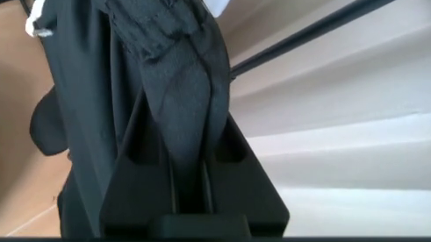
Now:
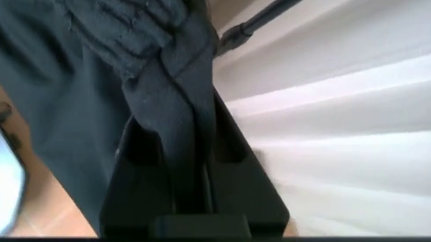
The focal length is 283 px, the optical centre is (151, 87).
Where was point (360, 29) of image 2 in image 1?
[322, 93]
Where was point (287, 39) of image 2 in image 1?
[261, 93]
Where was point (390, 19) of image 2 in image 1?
[345, 89]
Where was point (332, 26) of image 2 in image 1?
[300, 87]
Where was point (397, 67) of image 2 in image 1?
[348, 130]
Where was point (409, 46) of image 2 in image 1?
[358, 114]
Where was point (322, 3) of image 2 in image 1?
[294, 67]
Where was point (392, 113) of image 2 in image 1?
[342, 171]
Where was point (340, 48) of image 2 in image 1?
[304, 107]
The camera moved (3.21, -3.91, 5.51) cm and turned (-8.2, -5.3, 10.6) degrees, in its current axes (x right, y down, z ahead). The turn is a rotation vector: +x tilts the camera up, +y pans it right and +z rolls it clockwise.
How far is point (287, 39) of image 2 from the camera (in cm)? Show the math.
Match in image 1: (261, 93)
Lens distortion: small
Corrected for the turn = (261, 93) rotated by (8.2, 5.3, -10.6) degrees = (289, 28)
Disparity in y = 28 - 39 = -11 px
Pixels from centre = 28 - 87 = -59 px
Depth = (focal length * move down - pixels from centre * move ahead) / disparity = (283 * (-3.91) - (-59) * 5.51) / (-11) = (-1106.53 - (-325.09)) / (-11) = -781.44 / (-11) = 71.0 cm
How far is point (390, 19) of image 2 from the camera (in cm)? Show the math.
Match in image 1: (345, 89)
Lens distortion: too large to triangulate
Estimated depth ~ 48.7 cm
